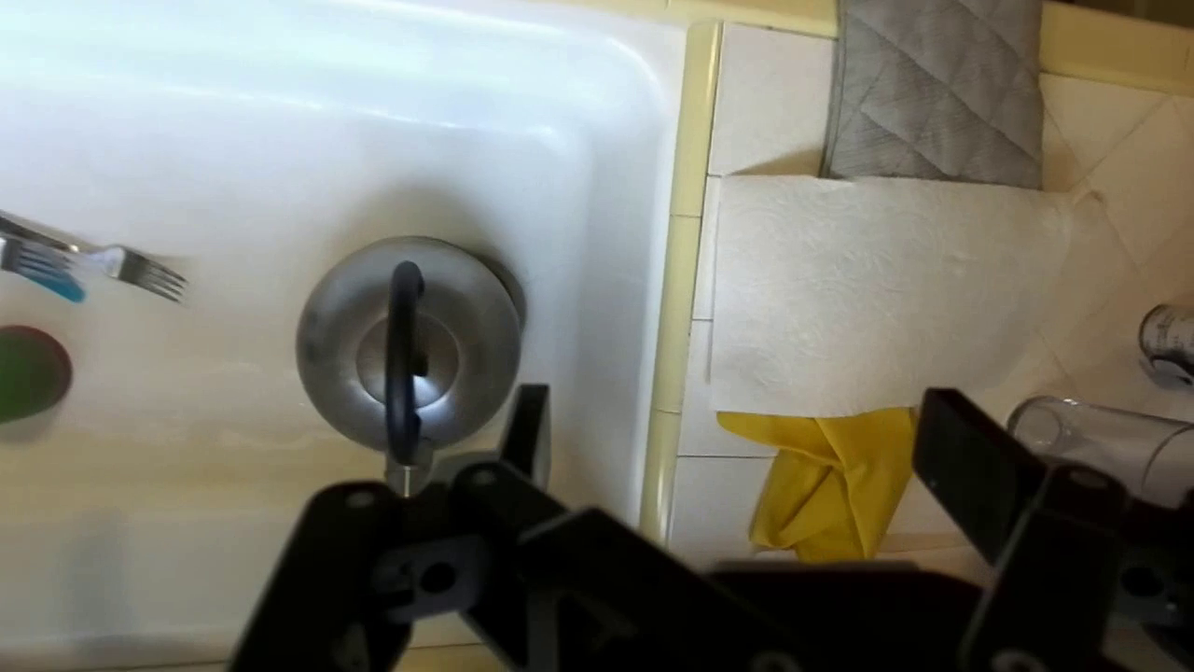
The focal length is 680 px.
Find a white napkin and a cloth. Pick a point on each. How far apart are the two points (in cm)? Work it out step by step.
White napkin: pixel (884, 278), depth ≈ 49.9 cm
Cloth: pixel (839, 474), depth ≈ 54.4 cm
Offset across the image ≈ 15.3 cm
Depth offset = 54.4 - 49.9 = 4.5 cm
Distance = sqrt(offset across the image^2 + depth offset^2) = sqrt(15.3^2 + 4.5^2) = 15.9 cm
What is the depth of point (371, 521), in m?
0.10
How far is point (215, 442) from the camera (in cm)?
61.5
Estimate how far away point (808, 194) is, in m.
0.49
